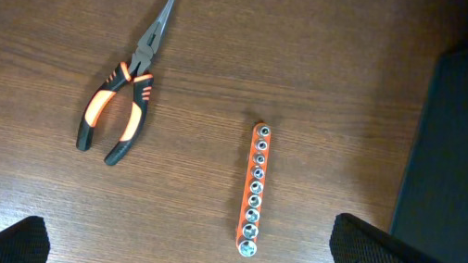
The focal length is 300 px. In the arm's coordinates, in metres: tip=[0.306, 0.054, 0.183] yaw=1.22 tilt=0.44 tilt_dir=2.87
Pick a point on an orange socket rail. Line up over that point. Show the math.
Orange socket rail: at (247, 230)
Going straight down, the gripper lands at: (197, 157)
Offset right in the image ≈ 0.046 m
Offset up in the image ≈ -0.065 m
Image right, in the arm's axes = (cos(yaw), sin(yaw)) = (cos(1.22), sin(1.22)) = (0.344, 0.939)
Image up, in the arm's axes = (-sin(yaw), cos(yaw)) = (-0.939, 0.344)
Move = offset right * image right + offset up * image up = 0.046 * (0.344, 0.939) + (-0.065) * (-0.939, 0.344) = (0.077, 0.021) m
New position = tip + move = (0.306, 0.054) + (0.077, 0.021) = (0.383, 0.075) m
Length of the move = sqrt(0.077^2 + 0.021^2) = 0.080 m
Lined up already (within 0.02 m)? 0.080 >= 0.02, so no
